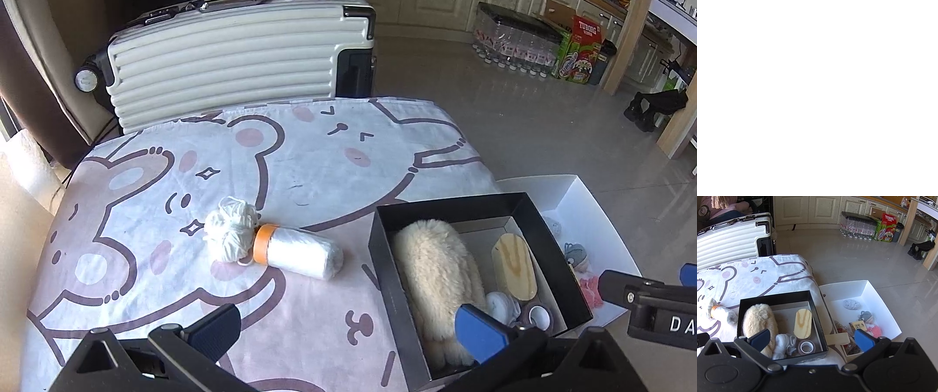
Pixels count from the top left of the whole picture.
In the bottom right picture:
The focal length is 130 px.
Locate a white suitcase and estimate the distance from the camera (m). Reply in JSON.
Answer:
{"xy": [723, 244], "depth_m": 0.451}

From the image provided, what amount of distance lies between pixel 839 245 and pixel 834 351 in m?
1.009

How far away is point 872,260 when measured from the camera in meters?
0.998

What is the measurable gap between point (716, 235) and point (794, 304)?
1.576 ft

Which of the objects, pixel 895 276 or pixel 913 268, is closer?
pixel 895 276

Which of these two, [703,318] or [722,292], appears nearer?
[703,318]

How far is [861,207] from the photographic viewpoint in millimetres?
1235

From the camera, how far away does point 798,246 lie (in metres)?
1.030

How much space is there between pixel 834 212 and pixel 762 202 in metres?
0.786

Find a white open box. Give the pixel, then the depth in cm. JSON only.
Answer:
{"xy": [871, 292], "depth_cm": 58.6}

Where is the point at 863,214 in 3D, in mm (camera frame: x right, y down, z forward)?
(566, -975, 1312)

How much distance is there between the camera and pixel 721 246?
0.453 m

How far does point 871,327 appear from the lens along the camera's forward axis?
1.775 feet

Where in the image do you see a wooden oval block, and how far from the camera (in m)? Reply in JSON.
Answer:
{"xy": [803, 323], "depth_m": 0.334}

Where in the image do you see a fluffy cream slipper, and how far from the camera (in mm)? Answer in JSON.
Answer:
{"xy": [759, 320], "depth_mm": 275}

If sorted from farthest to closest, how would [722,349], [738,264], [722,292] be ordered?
[738,264] > [722,292] > [722,349]

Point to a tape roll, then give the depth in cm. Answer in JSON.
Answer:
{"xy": [806, 347], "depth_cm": 29.3}

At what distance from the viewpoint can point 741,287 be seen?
0.433m

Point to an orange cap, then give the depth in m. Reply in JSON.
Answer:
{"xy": [721, 314], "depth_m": 0.301}

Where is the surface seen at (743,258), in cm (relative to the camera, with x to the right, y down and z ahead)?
(-35.5, -17.6, 54.3)

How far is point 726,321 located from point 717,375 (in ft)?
1.128

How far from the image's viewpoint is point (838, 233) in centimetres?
132.9

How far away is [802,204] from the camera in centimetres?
110.6
